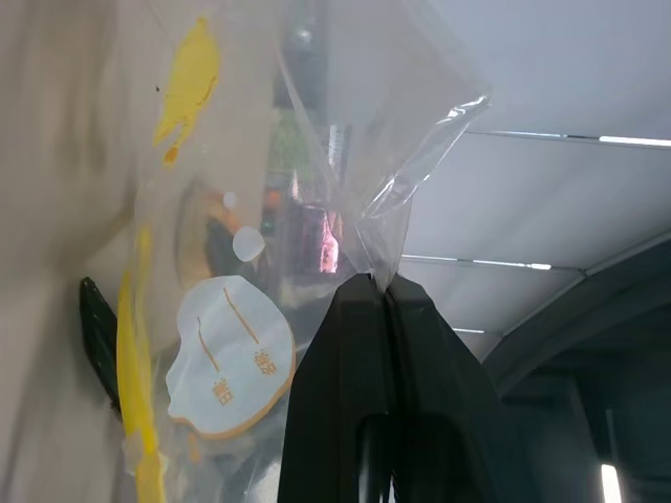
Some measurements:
Q1. If I'm looking through this camera, how far away is the spot at pixel (433, 308)?
A1. 7 cm

Q2. What distance separates the spot at pixel (110, 193) from the camera?
A2. 20 cm

Q3. Along the viewing direction, how far away is the spot at pixel (127, 17)?
A3. 20 cm

Q4. I'm trying to figure out if the spot at pixel (432, 373) or the spot at pixel (98, 288) is closer to the camera. Which?
A4. The spot at pixel (432, 373)

Q5. Is the spot at pixel (389, 331) more distant from the camera than 20 cm? (Y/N)
A5. N

